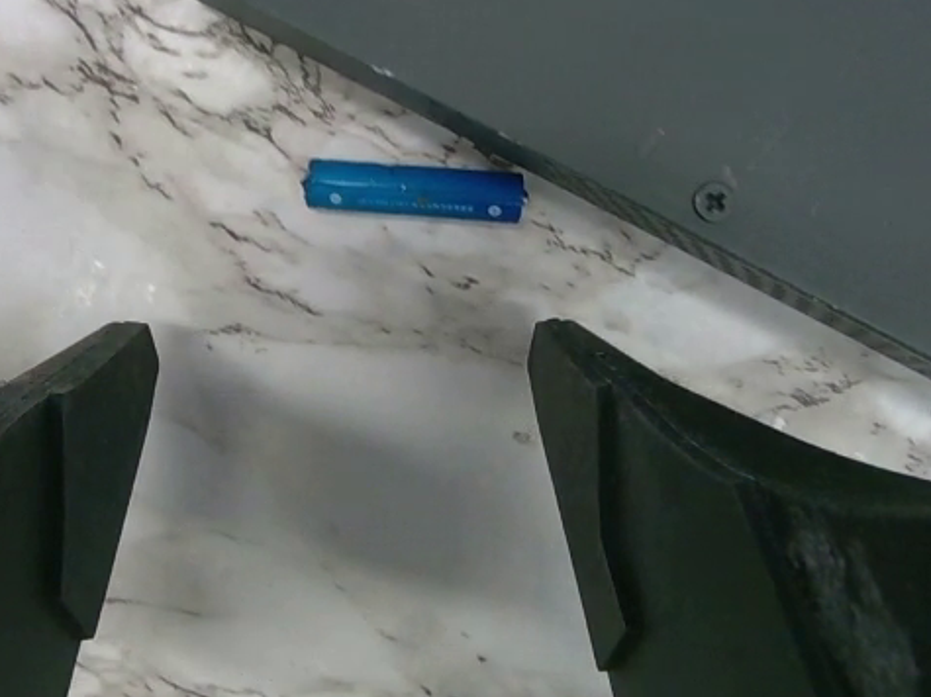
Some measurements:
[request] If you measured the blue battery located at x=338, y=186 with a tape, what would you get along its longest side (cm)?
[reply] 4.3 centimetres
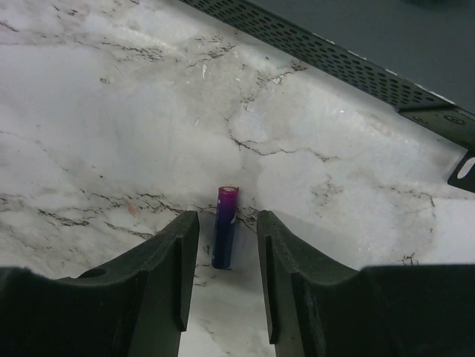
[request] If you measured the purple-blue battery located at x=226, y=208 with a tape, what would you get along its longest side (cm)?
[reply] 4.5 centimetres
